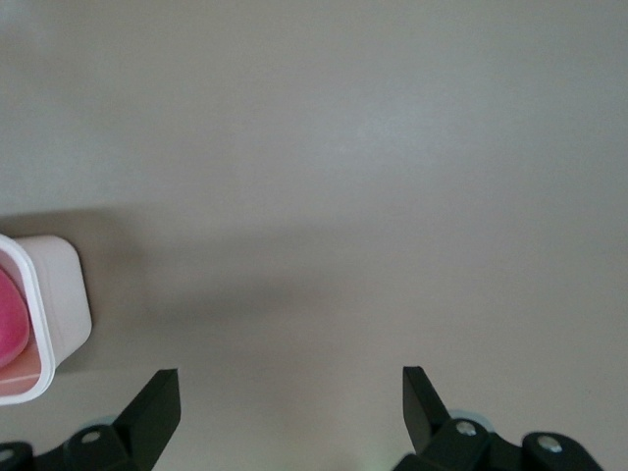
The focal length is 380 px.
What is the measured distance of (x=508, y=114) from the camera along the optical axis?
1.864 feet

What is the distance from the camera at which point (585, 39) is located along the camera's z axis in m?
0.55

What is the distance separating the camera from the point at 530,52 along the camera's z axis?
1.813 ft

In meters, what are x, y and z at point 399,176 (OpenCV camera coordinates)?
(0.129, -0.095, 0.589)

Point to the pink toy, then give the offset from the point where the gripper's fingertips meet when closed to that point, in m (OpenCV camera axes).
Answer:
(8,316), offset (-0.462, 0.062, 0.414)

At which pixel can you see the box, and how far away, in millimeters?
(59, 314), 541 millimeters

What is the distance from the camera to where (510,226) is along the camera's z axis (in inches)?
23.45

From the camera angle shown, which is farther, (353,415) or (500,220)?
(353,415)

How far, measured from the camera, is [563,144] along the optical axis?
572 mm

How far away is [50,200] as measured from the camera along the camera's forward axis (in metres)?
0.61

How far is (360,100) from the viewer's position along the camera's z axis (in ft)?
1.88

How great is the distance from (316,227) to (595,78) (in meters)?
0.47

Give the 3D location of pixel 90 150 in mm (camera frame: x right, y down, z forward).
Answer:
(-359, -138, 600)

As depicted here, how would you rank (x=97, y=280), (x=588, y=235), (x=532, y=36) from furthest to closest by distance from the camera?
(x=97, y=280) > (x=588, y=235) > (x=532, y=36)

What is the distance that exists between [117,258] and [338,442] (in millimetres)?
496

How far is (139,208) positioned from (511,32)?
627 millimetres

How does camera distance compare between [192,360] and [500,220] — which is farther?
[192,360]

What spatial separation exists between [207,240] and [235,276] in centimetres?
7.4

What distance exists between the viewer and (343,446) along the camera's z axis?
67.1 cm
